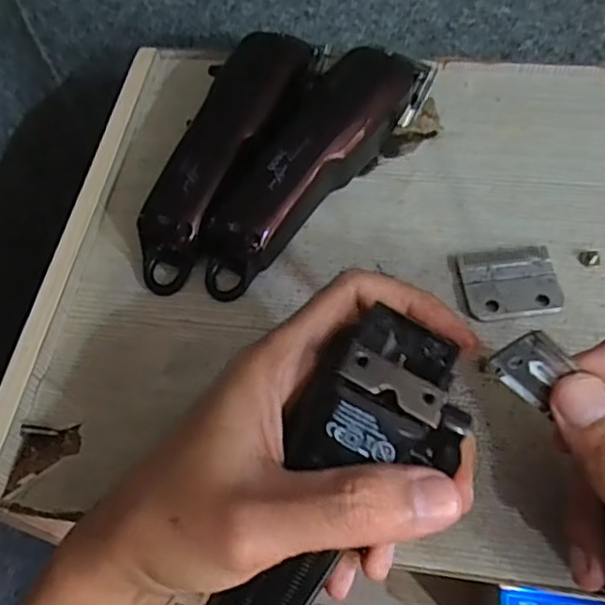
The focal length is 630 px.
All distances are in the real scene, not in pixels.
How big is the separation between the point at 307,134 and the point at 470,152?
0.104 m

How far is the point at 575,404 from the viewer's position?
0.202 m

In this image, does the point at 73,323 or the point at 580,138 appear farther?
the point at 580,138

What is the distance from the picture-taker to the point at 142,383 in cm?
30.7

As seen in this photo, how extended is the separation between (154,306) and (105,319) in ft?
0.088

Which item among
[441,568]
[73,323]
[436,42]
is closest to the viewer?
[441,568]

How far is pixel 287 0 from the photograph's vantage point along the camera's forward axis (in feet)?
1.413

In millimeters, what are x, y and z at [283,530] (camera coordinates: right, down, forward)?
(-6, 69, 188)

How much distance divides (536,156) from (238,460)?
0.254 metres

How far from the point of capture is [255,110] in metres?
0.338

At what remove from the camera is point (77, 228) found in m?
0.344

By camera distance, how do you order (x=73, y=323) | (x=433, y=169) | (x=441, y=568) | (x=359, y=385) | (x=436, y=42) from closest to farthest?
(x=359, y=385), (x=441, y=568), (x=73, y=323), (x=433, y=169), (x=436, y=42)

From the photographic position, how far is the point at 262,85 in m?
0.345

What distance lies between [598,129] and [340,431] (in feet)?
0.882

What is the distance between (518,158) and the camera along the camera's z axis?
0.359 meters

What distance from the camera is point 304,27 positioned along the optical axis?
44.5 centimetres

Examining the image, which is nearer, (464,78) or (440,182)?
(440,182)

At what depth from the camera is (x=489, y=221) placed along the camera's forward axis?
0.337 metres

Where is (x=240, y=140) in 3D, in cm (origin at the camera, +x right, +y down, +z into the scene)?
(-3.3, -8.6, 33.0)

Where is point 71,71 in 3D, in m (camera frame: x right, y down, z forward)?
(-0.192, -0.192, 0.522)

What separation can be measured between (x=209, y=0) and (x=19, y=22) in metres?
0.159

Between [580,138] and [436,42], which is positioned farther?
[436,42]

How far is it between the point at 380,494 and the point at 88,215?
0.783 feet
